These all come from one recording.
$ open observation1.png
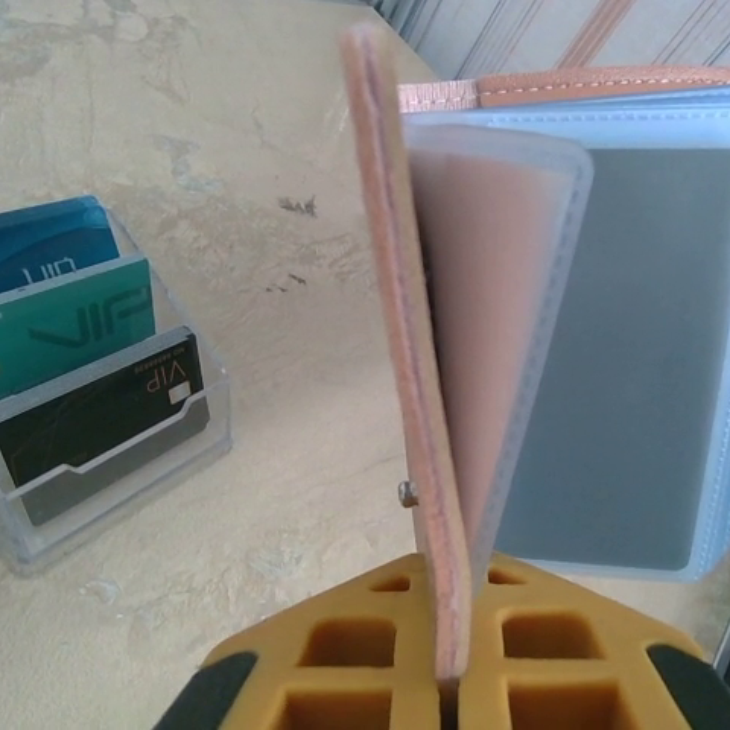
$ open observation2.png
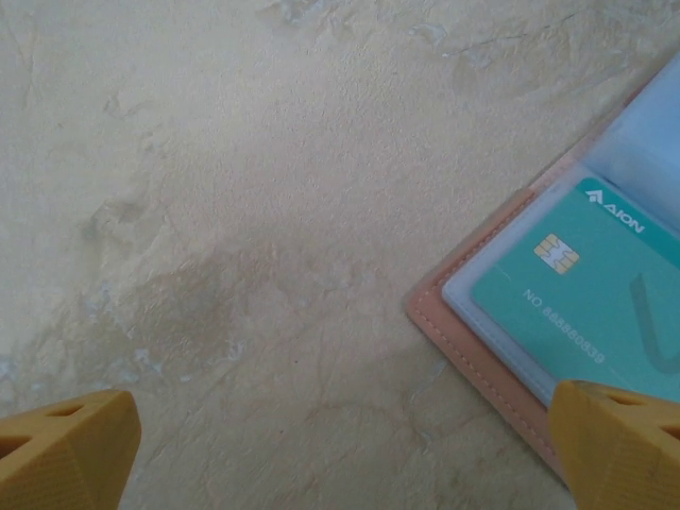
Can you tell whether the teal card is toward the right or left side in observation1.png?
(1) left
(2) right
(1)
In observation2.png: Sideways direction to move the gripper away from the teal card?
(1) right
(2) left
(2)
